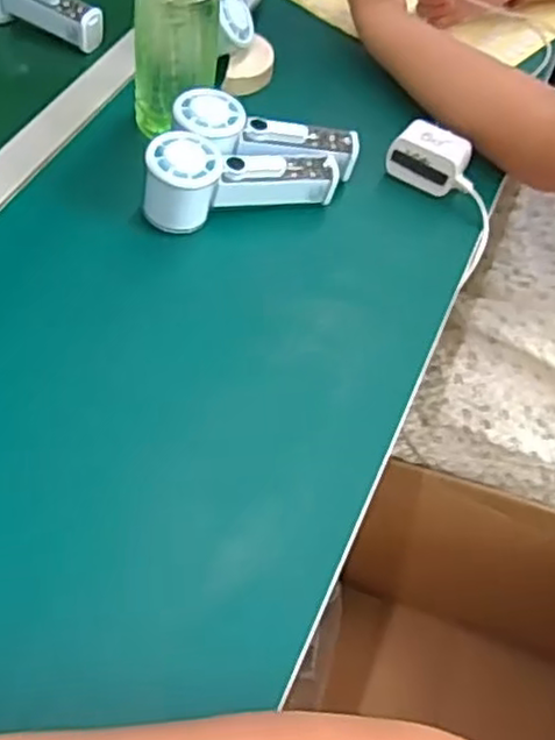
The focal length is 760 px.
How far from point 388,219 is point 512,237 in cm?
27.6

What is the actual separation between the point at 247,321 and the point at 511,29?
471mm

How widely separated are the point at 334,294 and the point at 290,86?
0.794 feet

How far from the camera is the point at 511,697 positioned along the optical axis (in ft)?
3.465

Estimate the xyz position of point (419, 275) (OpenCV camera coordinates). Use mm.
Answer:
(110, -75, 601)

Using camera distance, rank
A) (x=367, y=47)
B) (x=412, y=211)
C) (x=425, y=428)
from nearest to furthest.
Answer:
(x=412, y=211) < (x=367, y=47) < (x=425, y=428)

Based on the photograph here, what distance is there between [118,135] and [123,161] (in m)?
0.030

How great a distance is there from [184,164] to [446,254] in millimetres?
221

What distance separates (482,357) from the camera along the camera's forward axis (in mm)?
764

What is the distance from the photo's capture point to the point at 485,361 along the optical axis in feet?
2.503

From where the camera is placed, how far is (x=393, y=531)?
104.3cm

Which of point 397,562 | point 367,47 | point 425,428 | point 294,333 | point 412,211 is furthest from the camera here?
point 397,562

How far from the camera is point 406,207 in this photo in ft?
2.102

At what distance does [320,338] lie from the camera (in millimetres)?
567

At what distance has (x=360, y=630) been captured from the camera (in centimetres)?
112.4

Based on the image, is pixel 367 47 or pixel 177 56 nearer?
pixel 177 56

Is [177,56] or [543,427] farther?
[543,427]

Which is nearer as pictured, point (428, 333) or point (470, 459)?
point (428, 333)

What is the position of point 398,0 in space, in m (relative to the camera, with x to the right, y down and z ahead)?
(0.114, -0.351, 0.715)

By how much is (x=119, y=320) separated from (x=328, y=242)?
180mm

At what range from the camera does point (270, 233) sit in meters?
0.613

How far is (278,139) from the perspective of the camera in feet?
1.980

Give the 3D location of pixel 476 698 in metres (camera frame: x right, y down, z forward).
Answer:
(0.265, 0.441, 1.069)
